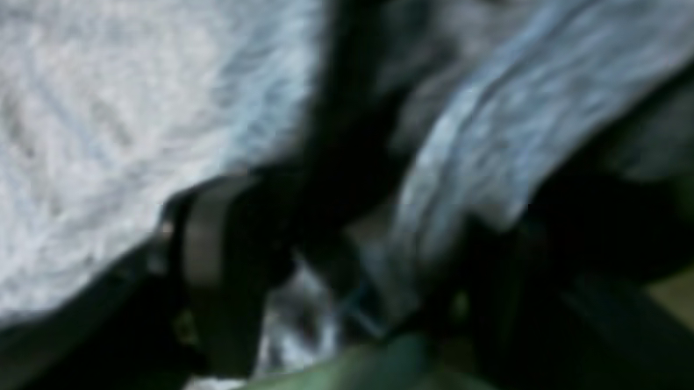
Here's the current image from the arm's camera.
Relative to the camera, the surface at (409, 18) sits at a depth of 11cm.
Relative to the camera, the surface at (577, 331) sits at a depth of 7cm.
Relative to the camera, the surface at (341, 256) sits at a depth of 11cm.
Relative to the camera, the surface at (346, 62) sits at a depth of 11cm.
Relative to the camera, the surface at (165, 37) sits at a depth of 18cm.
